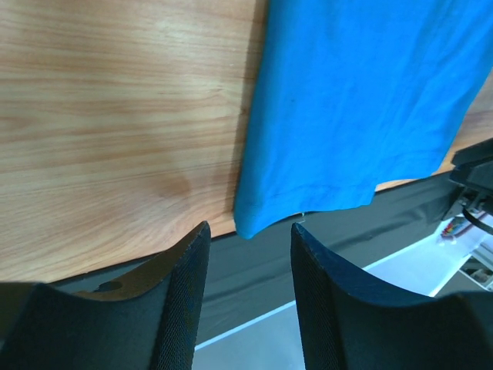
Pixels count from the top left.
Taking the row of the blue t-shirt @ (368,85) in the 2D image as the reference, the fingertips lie below it.
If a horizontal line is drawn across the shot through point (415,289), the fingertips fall above it.
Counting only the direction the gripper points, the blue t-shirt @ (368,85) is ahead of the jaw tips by 7cm.
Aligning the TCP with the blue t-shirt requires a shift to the right.
